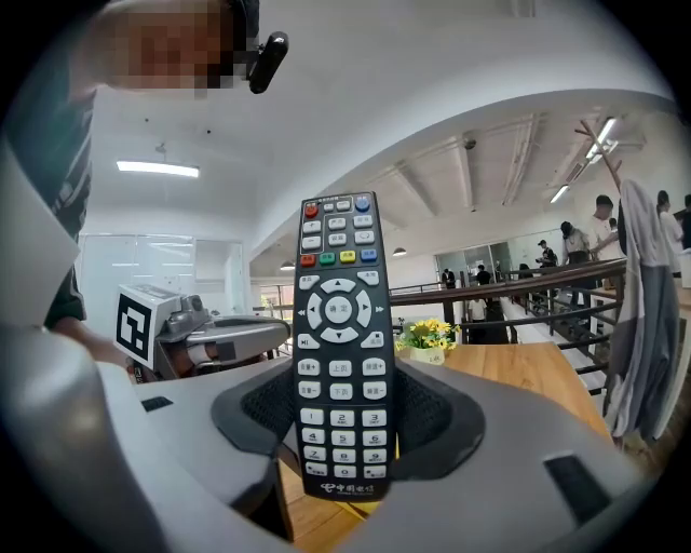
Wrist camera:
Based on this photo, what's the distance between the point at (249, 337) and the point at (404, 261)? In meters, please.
Just about 6.240 meters.
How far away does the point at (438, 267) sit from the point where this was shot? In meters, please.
Depth: 5.253 meters.
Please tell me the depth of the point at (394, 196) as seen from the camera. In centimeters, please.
Close to 410.9 centimeters.
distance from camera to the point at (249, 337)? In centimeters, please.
That's 13.8 centimeters.
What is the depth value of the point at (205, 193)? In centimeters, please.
I'd say 246.7 centimeters.
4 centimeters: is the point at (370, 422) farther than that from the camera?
Yes
